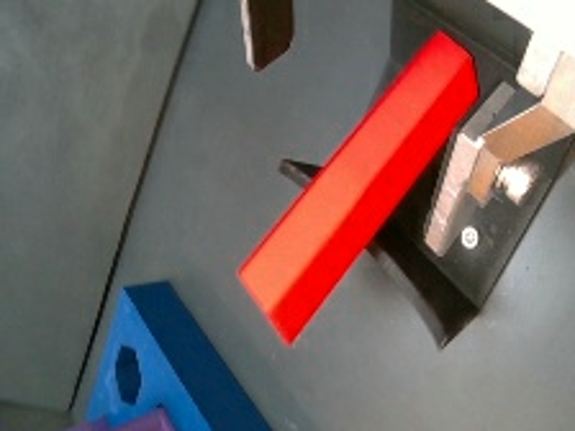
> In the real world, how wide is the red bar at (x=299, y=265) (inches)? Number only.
1.6
